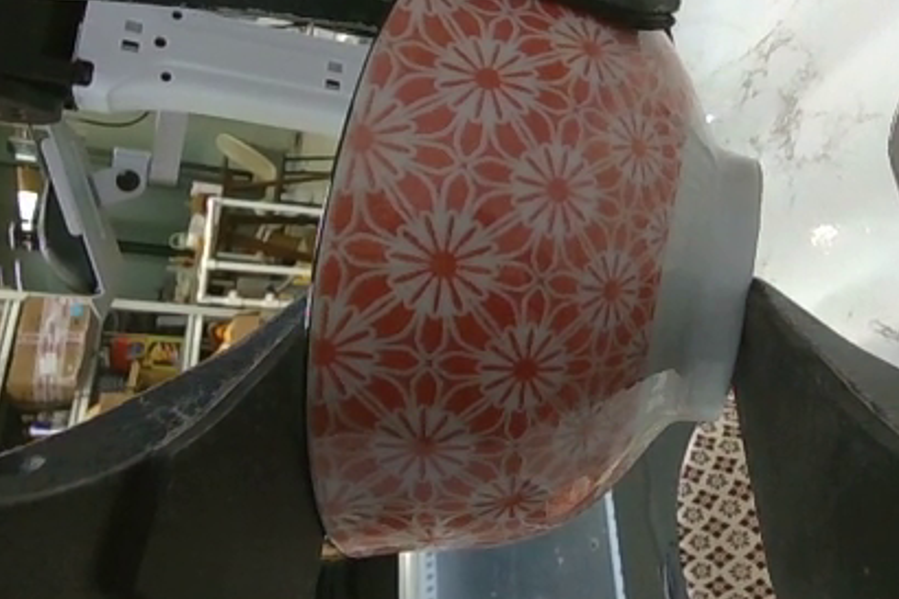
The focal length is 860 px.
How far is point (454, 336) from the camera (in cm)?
11.1
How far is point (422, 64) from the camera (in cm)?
11.6
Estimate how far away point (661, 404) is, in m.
0.132
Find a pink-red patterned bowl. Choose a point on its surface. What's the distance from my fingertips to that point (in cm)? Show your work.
Where the fingertips would meet: pixel (541, 297), depth ≈ 14.9 cm
Pink-red patterned bowl: pixel (540, 235), depth ≈ 11.4 cm
Ahead = object depth - fingertip depth = 11.4 - 14.9 = -3.5 cm
Right of the fingertips ≈ 0.0 cm
Down from the fingertips ≈ -1.3 cm
Distance = √(ahead² + right² + down²) = √((-3.5)² + 0.0² + (-1.3)²) = 3.7 cm
